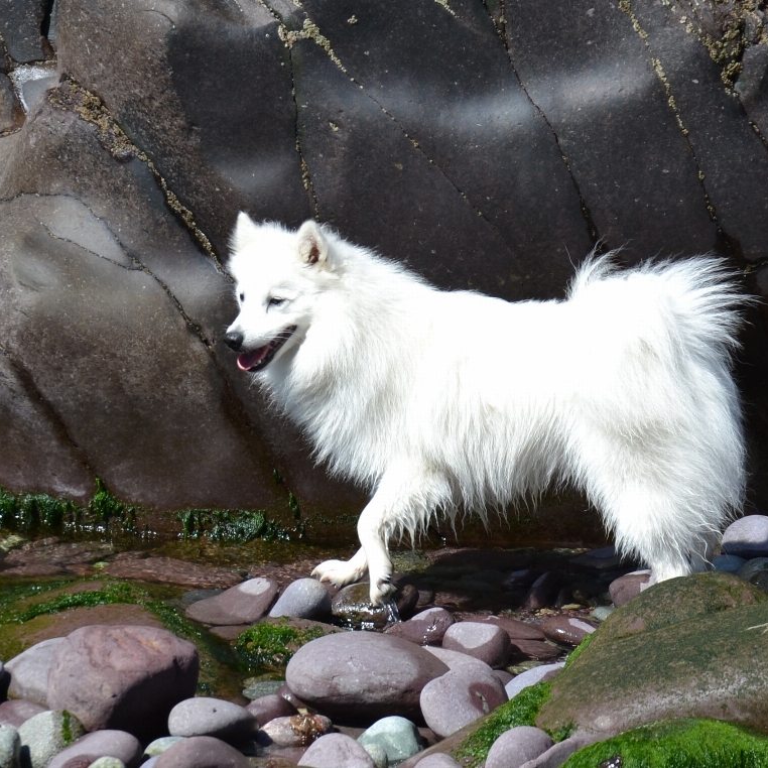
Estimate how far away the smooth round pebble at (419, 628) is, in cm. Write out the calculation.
Endpoints: (388, 633), (447, 609)
Physical size: about 35.3 cm
Apparent size = sqrt((447 - 388)^2 + (633 - 609)^2) = 64 px
Focal length: about 940 px
Depth = focal length * physical size / apparent size = 940 * 35.3 / 64 = 518.5 cm
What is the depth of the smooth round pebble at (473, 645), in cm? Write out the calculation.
Endpoints: (447, 629), (509, 654)
Physical size: about 35.7 cm
Apparent size = sqrt((509 - 447)^2 + (654 - 629)^2) = 67 px
Depth = focal length * physical size / apparent size = 940 * 35.7 / 67 = 500.9 cm
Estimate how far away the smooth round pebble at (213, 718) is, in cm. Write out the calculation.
Endpoints: (170, 712), (259, 727)
Physical size: about 37.7 cm
Apparent size = sqrt((259 - 170)^2 + (727 - 712)^2) = 90 px
Depth = focal length * physical size / apparent size = 940 * 37.7 / 90 = 393.8 cm
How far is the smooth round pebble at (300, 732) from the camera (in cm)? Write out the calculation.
Endpoints: (260, 733), (333, 727)
Physical size: about 32.4 cm
Apparent size = sqrt((333 - 260)^2 + (733 - 727)^2) = 73 px
Depth = focal length * physical size / apparent size = 940 * 32.4 / 73 = 417.2 cm
